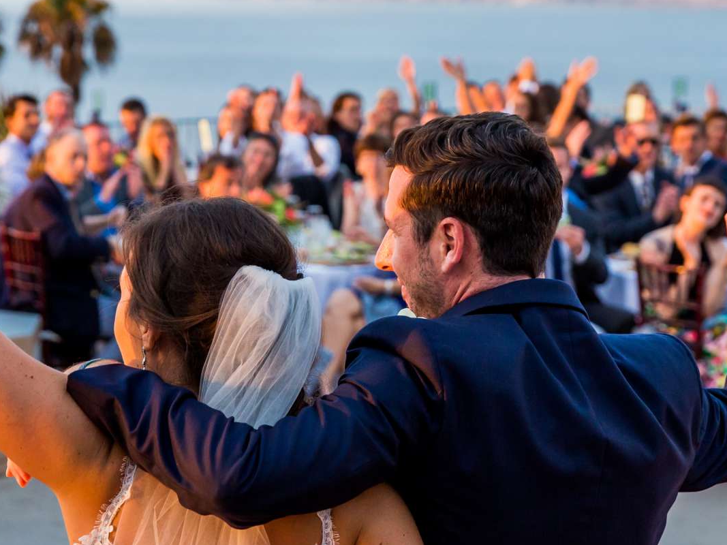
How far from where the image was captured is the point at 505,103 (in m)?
10.2

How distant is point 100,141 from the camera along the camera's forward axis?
902cm

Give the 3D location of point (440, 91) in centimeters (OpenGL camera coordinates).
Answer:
(255, 600, -5287)

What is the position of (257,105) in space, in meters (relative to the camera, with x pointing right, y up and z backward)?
(-0.71, 1.12, -10.73)

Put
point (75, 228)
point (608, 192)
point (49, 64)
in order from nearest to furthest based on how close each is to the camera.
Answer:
point (75, 228)
point (608, 192)
point (49, 64)

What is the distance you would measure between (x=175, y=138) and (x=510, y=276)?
7.40 metres

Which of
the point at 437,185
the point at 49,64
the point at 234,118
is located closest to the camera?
the point at 437,185

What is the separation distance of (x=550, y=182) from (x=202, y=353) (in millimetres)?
439

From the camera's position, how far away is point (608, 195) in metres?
8.98

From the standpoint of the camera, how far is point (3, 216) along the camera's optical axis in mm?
7369

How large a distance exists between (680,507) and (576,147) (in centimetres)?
363

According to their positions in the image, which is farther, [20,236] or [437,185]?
[20,236]

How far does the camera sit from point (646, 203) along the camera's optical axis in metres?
9.26

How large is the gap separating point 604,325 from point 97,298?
2.32 meters

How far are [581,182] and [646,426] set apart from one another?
7.20m

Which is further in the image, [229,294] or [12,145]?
[12,145]

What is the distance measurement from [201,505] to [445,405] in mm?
262

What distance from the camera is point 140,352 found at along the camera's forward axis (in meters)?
1.86

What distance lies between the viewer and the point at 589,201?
8.26 metres

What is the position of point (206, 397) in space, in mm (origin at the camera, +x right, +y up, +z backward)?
(-174, -138, -1781)

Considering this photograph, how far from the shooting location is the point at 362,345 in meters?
1.68

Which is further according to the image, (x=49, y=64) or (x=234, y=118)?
(x=49, y=64)

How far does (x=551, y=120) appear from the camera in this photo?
8619 mm
